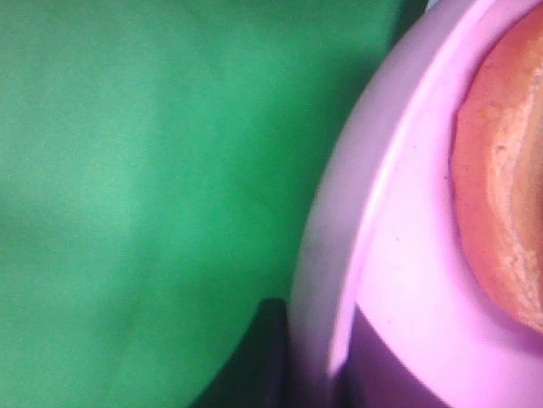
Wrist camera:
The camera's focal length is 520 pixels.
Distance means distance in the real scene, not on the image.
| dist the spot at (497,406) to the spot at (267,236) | 105 mm |
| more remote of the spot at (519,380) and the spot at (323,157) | The spot at (323,157) |
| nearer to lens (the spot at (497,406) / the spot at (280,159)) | The spot at (497,406) |
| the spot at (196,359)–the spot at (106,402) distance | 37 mm |
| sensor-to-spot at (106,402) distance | 193 mm |
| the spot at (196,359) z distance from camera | 215 mm |
